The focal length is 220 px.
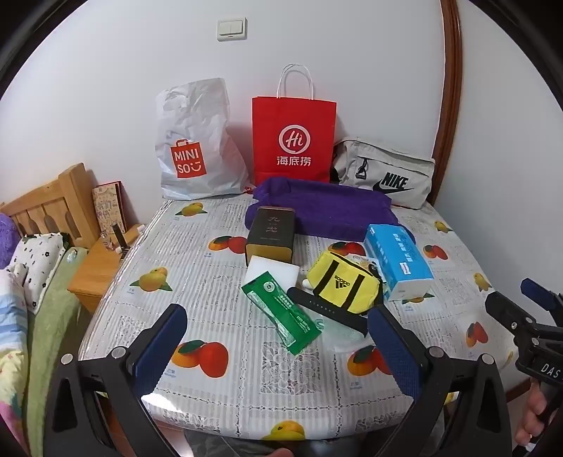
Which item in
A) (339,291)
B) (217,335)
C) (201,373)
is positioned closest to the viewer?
(201,373)

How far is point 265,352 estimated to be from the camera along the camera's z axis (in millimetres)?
269

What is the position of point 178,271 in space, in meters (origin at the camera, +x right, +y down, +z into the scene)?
(-0.187, 0.051, 0.376)

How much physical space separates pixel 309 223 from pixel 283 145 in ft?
0.833

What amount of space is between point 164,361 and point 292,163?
59.2 centimetres

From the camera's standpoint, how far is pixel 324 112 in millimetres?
495

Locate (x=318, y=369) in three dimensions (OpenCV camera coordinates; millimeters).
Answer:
(53, 167, 250)

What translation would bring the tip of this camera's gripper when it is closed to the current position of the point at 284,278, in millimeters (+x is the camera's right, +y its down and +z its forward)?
(11, 19, 198)

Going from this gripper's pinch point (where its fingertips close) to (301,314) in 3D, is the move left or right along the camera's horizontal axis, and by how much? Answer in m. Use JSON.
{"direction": "right", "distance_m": 0.035}

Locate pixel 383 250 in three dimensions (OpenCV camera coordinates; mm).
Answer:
(191, 12, 362)

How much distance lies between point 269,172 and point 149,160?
45.2 cm

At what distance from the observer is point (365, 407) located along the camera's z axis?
7.97 inches

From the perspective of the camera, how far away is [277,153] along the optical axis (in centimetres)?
56.8

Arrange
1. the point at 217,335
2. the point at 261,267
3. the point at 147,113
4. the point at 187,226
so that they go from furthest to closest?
1. the point at 147,113
2. the point at 187,226
3. the point at 261,267
4. the point at 217,335

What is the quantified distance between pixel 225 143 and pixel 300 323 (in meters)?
0.442

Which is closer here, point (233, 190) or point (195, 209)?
point (195, 209)

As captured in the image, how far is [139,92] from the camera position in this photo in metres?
0.480

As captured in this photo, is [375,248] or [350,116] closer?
[375,248]

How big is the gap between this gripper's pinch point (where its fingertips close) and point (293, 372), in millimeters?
178

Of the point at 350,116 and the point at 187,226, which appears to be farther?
the point at 350,116

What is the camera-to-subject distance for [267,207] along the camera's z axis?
43.8 cm

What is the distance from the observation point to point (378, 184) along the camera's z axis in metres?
0.576

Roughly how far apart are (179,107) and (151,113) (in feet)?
0.942

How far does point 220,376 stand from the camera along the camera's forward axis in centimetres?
23.7

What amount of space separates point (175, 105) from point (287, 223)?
1.227ft

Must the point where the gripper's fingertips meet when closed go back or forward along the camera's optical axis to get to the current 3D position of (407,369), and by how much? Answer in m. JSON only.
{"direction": "back", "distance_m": 0.067}

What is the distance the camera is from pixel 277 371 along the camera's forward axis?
24.8 cm
